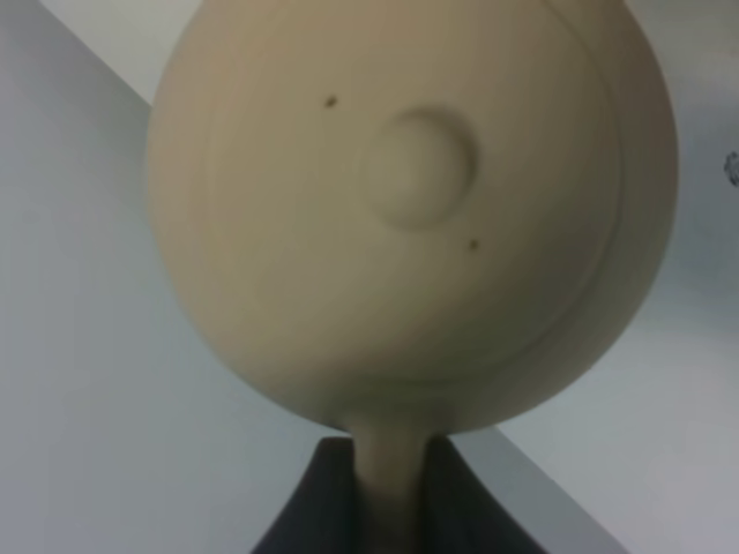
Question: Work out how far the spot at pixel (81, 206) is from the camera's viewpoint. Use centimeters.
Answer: 36cm

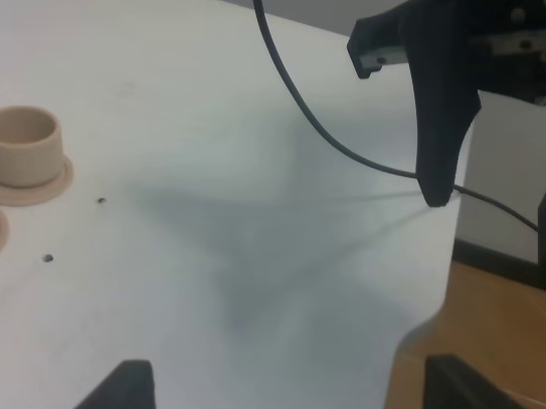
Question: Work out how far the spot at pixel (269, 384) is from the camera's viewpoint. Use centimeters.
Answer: 38cm

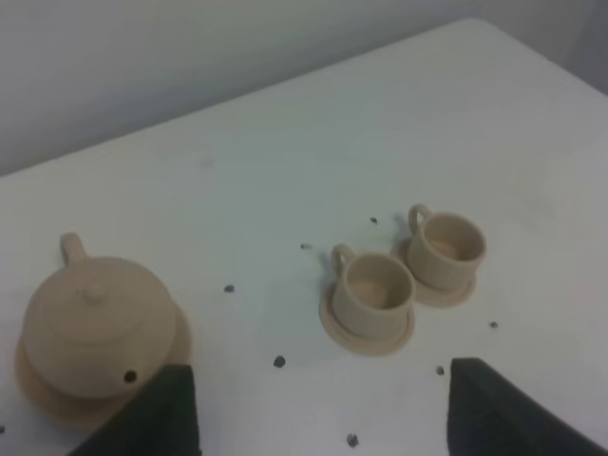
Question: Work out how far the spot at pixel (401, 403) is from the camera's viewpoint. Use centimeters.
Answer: 43cm

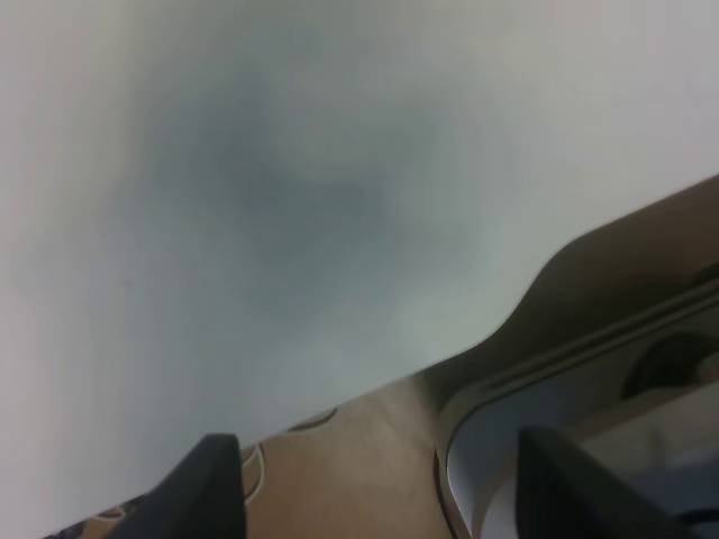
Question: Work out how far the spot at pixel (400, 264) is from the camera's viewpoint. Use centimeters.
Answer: 29cm

